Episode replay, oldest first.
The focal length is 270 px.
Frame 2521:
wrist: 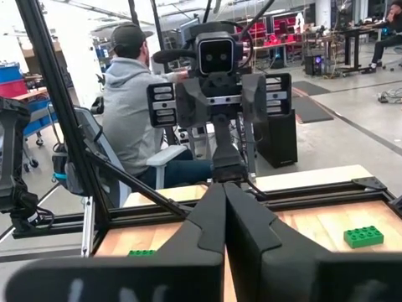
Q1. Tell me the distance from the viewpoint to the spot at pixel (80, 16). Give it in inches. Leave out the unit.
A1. 189.7

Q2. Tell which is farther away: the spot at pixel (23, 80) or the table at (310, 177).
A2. spot at pixel (23, 80)

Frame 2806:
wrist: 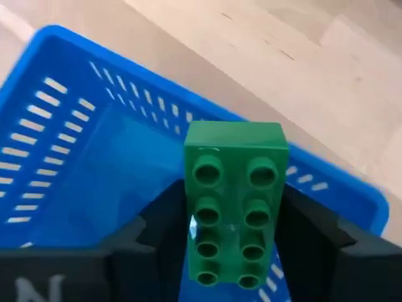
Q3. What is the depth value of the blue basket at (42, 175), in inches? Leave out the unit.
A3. 5.4

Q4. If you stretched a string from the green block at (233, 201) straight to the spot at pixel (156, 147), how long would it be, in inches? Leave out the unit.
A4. 3.1

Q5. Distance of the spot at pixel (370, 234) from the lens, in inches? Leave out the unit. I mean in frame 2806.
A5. 2.7

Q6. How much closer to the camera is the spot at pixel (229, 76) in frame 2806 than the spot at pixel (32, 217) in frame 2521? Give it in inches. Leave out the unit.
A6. 24.4

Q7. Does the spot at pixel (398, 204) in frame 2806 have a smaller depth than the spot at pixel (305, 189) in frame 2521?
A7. yes

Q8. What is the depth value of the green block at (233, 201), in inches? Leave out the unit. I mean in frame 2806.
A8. 3.2

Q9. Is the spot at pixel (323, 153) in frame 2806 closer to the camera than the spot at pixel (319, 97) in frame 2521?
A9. yes

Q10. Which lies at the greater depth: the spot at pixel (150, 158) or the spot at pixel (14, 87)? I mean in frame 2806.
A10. spot at pixel (150, 158)

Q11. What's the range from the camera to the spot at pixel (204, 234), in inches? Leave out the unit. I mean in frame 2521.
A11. 2.6

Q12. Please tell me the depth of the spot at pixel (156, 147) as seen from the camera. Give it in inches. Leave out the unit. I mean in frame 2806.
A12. 6.0

